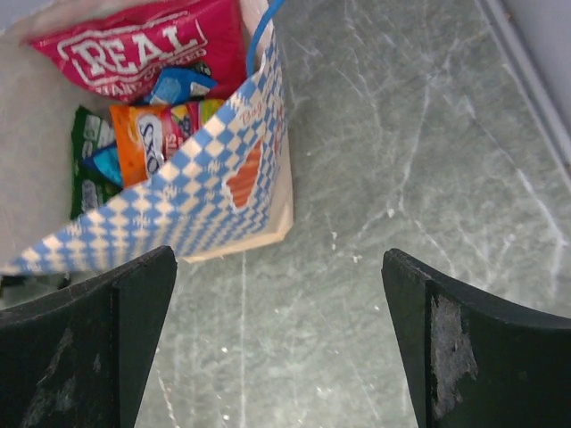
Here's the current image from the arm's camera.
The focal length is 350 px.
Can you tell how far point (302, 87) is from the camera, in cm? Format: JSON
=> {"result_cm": 48.4}
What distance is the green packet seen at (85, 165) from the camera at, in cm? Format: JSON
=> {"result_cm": 39.9}
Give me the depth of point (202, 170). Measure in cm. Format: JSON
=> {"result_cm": 25.8}
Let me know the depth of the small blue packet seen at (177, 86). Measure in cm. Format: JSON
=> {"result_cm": 37.3}
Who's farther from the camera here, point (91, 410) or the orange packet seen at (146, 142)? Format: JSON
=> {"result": "orange packet seen at (146, 142)"}
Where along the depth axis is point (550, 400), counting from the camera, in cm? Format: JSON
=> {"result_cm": 5.7}
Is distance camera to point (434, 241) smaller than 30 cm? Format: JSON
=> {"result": false}
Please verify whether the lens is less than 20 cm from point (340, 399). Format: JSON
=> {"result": false}
